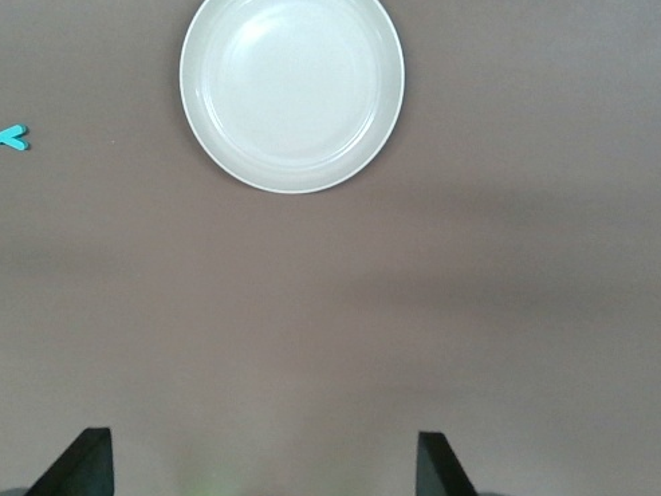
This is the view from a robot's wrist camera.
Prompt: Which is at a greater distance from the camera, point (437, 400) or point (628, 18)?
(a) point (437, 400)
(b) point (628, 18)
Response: a

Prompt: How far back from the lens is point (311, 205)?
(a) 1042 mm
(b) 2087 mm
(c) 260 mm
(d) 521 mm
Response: d

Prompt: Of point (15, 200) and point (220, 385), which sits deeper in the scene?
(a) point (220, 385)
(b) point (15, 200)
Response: a

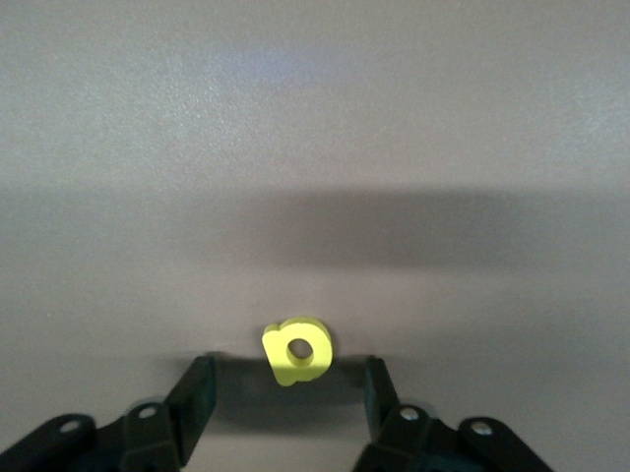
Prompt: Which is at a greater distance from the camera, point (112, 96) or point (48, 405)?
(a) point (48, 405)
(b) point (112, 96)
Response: a

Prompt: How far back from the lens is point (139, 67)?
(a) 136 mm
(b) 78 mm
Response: a

